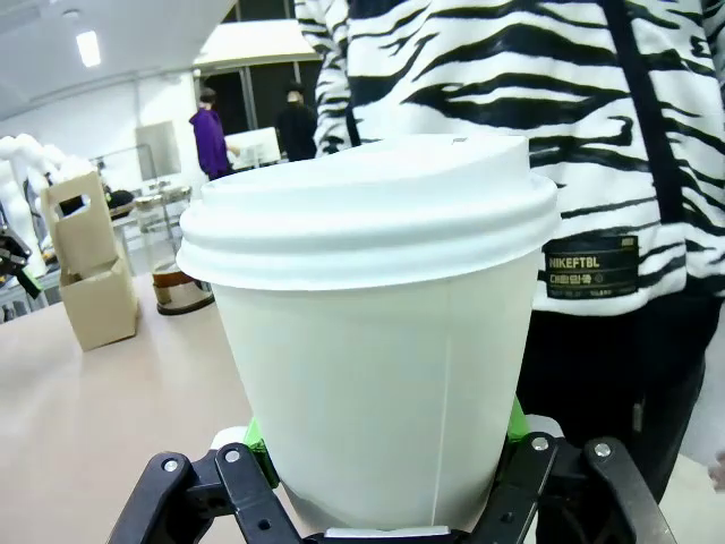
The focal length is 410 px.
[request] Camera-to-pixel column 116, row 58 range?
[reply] 3.87 m
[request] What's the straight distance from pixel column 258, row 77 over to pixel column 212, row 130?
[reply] 2.73 m
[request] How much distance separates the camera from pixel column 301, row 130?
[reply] 4.10 m
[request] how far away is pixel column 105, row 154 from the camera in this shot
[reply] 5.06 m
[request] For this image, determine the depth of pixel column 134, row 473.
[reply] 0.25 m
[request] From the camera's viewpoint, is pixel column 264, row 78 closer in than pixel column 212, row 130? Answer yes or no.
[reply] no
